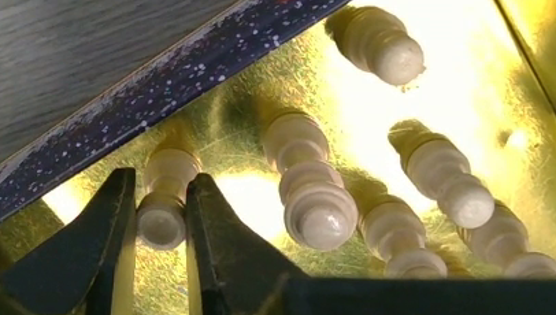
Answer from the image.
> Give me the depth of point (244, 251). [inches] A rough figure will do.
4 inches
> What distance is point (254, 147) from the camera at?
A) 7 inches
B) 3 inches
A) 7 inches
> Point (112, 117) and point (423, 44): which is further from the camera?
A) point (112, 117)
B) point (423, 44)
B) point (423, 44)
